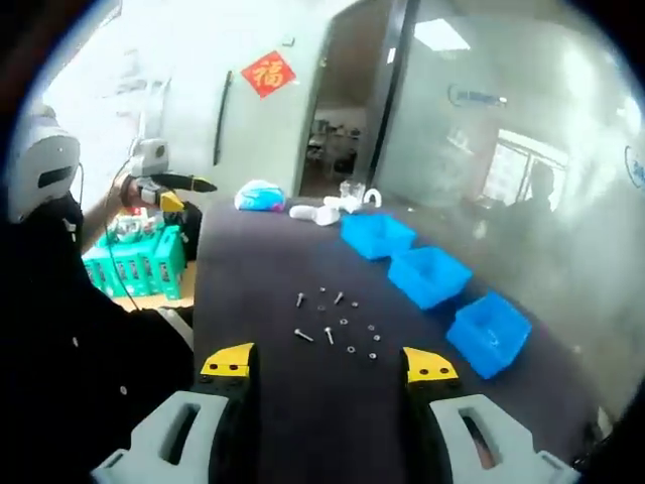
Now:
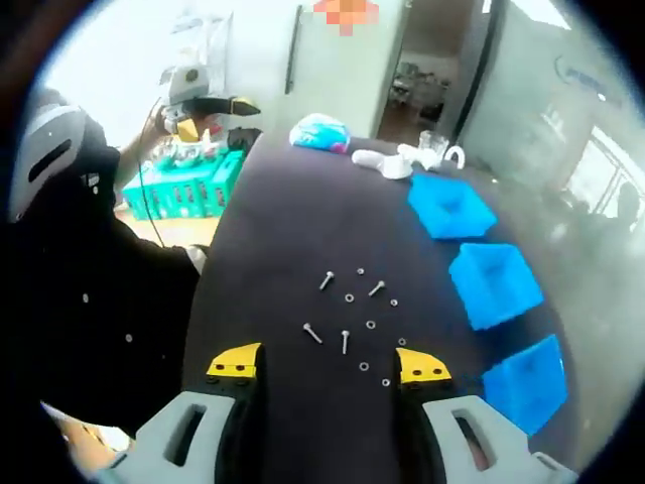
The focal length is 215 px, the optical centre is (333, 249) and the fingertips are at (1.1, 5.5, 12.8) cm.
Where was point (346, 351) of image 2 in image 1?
[333, 341]
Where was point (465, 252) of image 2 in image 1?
[396, 258]
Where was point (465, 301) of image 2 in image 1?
[407, 293]
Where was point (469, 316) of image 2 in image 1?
[415, 301]
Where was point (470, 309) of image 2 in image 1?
[413, 296]
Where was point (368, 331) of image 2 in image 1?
[343, 326]
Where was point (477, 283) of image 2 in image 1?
[414, 278]
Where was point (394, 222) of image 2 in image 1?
[335, 253]
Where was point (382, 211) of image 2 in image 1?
[324, 248]
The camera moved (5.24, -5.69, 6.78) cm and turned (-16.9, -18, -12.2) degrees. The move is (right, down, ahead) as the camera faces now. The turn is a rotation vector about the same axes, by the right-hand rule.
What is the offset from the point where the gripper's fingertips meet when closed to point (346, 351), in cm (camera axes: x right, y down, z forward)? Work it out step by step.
Match in image 1: (333, 341)
Lens distortion: small
With the camera's turn undone = (333, 341) rotated by (16.9, 18, 12.2) degrees = (388, 280)
Shift in y = 280 - 351 = -71 px
Pixels from centre = 280 - 249 = 31 px
Depth = (focal length · move down - pixels from centre · move ahead) / shift = (215 · (-5.69) - 31 · 6.78) / (-71) = (-1223.35 - 210.18) / (-71) = -1433.53 / (-71) = 20.2 cm
Right of the camera ≈ 1.3 cm
Down from the camera ≈ 10.5 cm
From the fingertips = (right, down, depth) - fingertips = (1.3, 10.5, 20.2) - (1.1, 5.5, 12.8) = (0.2, 5.0, 7.4) cm
Would the fingertips close on that exact spot? no
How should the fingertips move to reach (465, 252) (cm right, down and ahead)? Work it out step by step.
Match in image 1: (396, 258)
Lens distortion: significant, but it mostly cancels in the depth
With the camera's turn undone = (396, 258) rotated by (16.9, 18, 12.2) degrees = (486, 214)
Shift in y = 214 - 252 = -38 px
Pixels from centre = 214 - 249 = -35 px
Depth = (focal length · move down - pixels from centre · move ahead) / shift = (215 · (-5.69) - (-35) · 6.78) / (-38) = (-1223.35 - (-237.3)) / (-38) = -986.05 / (-38) = 25.9 cm
Right of the camera ≈ 18.3 cm
Down from the camera ≈ 0.4 cm
From the fingertips = (right, down, depth) - fingertips = (18.3, 0.4, 25.9) - (1.1, 5.5, 12.8) = (17.2, -5.1, 13.1) cm
Would the fingertips close on that exact spot? no
